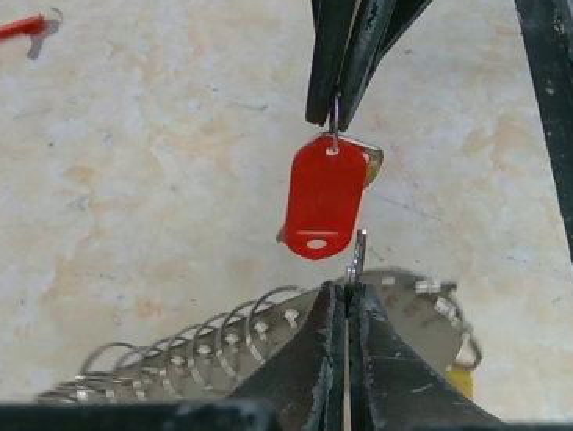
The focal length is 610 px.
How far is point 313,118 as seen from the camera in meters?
0.17

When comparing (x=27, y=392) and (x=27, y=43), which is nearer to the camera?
(x=27, y=392)

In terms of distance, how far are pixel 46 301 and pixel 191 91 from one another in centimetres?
17.8

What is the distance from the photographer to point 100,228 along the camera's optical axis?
0.34 metres

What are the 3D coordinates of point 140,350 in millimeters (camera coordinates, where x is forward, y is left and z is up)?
(285, 66, -61)

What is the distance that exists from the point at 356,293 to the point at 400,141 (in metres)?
0.25

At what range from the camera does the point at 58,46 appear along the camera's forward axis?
1.565ft

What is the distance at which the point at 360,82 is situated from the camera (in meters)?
0.16

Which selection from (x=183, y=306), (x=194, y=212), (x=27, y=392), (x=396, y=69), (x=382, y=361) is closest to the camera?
(x=382, y=361)

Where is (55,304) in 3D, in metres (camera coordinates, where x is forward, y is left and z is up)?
(0.306, 0.111, -0.043)

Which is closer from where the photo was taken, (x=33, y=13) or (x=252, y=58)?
(x=252, y=58)

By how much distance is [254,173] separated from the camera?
0.36m

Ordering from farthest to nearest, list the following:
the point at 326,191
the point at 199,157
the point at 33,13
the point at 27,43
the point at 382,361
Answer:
the point at 33,13 > the point at 27,43 > the point at 199,157 > the point at 326,191 > the point at 382,361

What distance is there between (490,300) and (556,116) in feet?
0.56

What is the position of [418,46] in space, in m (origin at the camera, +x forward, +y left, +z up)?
(0.443, -0.097, 0.124)

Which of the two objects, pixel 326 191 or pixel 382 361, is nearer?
pixel 382 361

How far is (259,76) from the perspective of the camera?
43.1cm

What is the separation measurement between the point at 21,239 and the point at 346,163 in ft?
0.76

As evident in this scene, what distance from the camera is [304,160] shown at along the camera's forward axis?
0.17 meters

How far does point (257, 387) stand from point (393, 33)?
129 mm

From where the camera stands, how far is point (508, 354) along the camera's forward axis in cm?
26.4

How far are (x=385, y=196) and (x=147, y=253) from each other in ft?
0.43

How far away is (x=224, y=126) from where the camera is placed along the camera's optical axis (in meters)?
0.40
